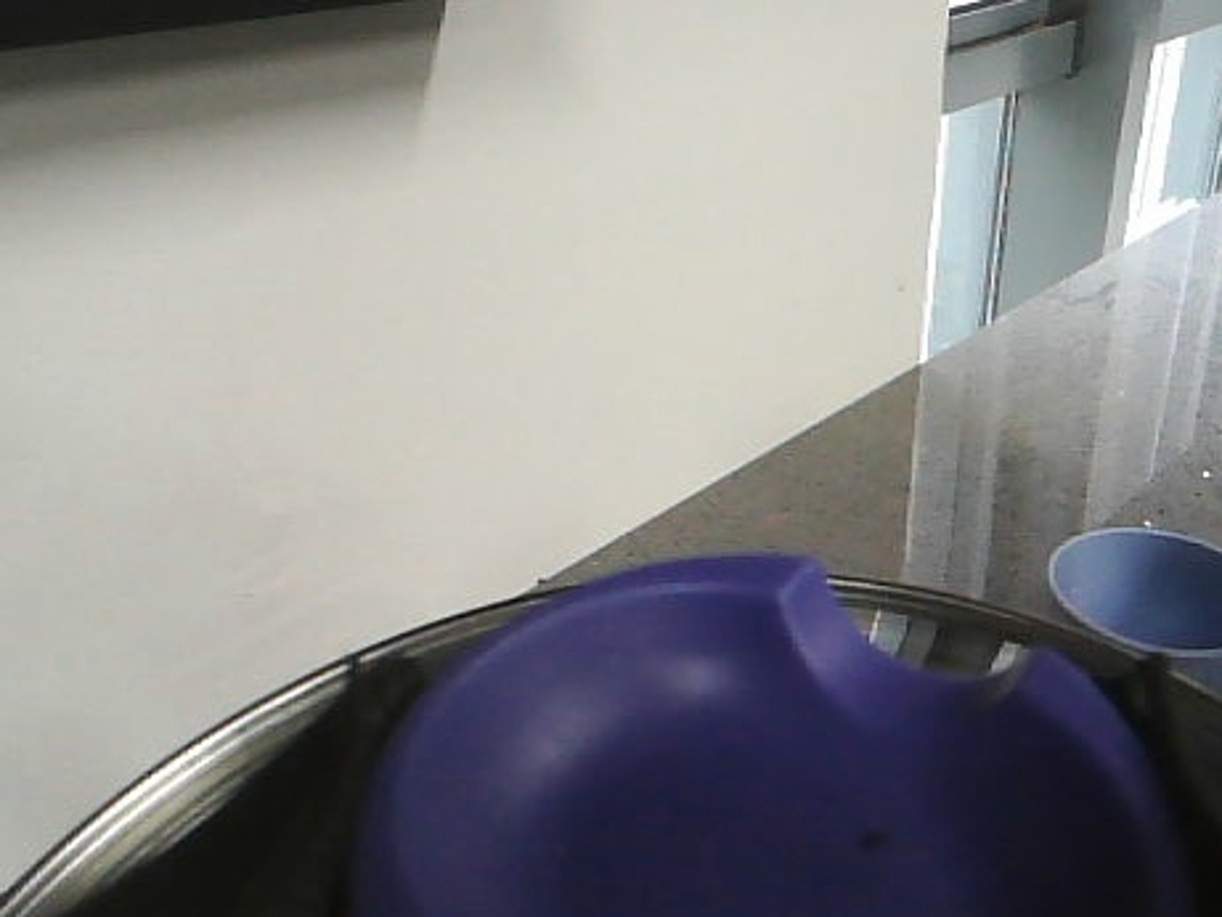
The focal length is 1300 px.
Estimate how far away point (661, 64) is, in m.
0.621
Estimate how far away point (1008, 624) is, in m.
0.165
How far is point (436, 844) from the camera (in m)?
0.081
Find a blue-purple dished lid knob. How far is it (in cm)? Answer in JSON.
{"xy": [685, 836], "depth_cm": 8.7}
